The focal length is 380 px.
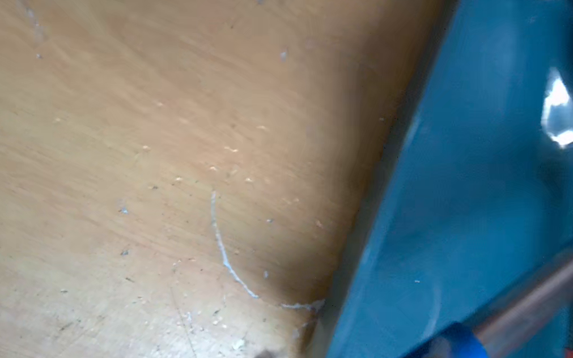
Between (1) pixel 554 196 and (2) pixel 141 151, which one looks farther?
(1) pixel 554 196

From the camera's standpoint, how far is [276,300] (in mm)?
241

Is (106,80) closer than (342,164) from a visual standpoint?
Yes

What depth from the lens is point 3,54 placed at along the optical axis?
20.6 cm

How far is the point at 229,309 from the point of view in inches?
9.31

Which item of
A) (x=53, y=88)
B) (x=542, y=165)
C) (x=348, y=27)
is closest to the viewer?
(x=53, y=88)

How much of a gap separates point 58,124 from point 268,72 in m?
0.113

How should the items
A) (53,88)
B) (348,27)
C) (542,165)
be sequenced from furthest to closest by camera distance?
1. (542,165)
2. (348,27)
3. (53,88)

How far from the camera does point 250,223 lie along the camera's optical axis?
9.21 inches

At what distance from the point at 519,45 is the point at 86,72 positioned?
0.906 ft

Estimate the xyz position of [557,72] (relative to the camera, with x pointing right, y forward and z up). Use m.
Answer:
(0.204, 0.258, 0.074)

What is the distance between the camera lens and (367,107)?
0.787 feet

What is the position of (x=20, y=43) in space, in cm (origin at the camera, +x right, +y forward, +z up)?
(-13.1, 20.7, 6.4)

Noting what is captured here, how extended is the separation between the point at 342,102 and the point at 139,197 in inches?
5.08

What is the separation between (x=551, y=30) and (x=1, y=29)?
34.0cm

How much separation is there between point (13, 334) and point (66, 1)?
0.162m

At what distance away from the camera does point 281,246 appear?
23.8 cm

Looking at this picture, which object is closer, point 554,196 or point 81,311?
point 81,311

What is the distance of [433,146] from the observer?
0.806 ft

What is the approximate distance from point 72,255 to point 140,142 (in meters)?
0.065

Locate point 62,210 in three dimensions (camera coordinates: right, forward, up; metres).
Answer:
(-0.115, 0.217, -0.015)

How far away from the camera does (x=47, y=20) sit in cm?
20.8

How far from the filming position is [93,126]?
216 millimetres
